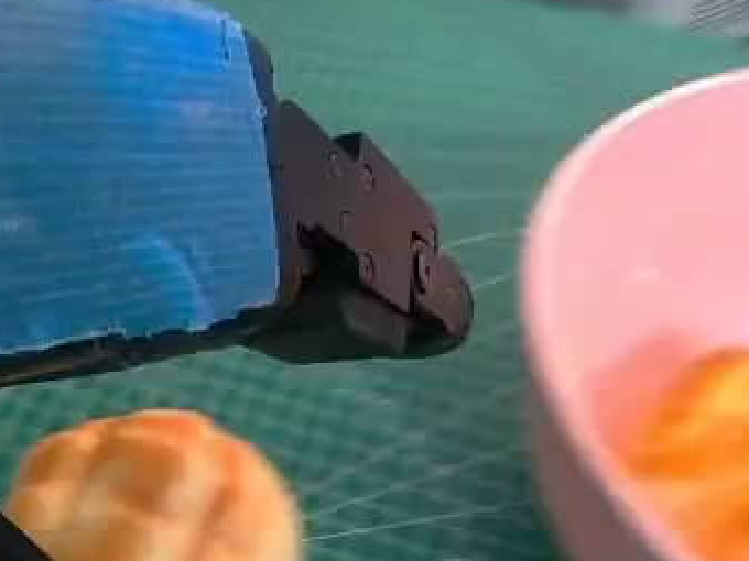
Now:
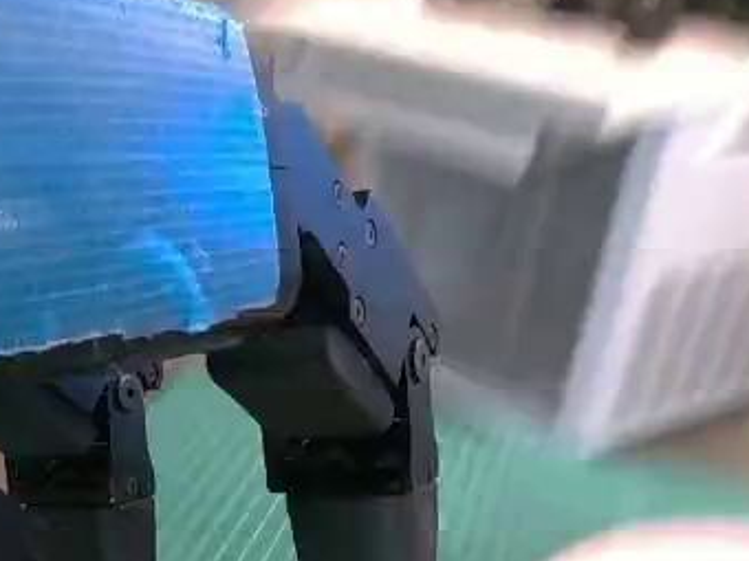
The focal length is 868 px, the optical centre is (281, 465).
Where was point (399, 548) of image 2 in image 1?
moved
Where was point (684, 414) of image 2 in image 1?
out of view
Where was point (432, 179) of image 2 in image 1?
out of view
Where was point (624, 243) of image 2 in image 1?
out of view
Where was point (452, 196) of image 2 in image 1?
out of view
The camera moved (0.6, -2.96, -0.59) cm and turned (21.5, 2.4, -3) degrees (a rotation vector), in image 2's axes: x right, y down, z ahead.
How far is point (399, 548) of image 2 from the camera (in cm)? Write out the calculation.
In image 1: it moved, so can't triangulate
Depth ≈ 12.6 cm
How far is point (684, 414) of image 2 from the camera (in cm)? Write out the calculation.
In image 1: out of view, so can't triangulate
Depth ≈ 167.7 cm
